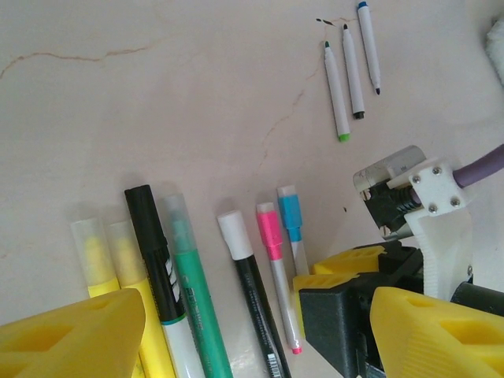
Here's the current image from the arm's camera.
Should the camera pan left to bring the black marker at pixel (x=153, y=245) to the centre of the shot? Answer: Yes.
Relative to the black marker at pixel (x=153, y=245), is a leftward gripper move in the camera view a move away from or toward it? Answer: Toward.
